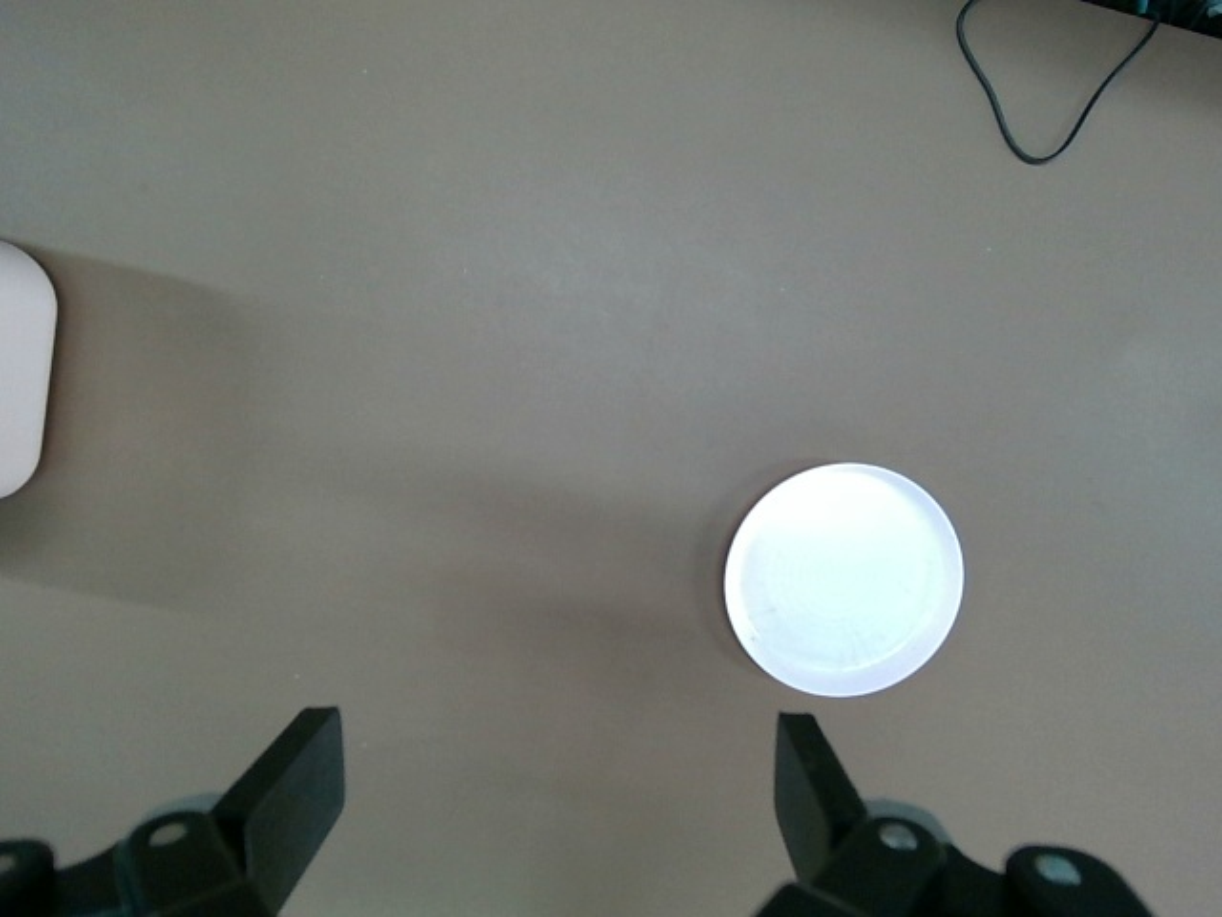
Give me the width of the white plate at [846, 558], please.
A: 164.5 cm
B: 38.4 cm
C: 18.6 cm
D: 79.5 cm
=> C: 18.6 cm
How much distance separates the camera from the white plate at [846, 558]?
A: 58.3 cm
B: 34.0 cm
=> A: 58.3 cm
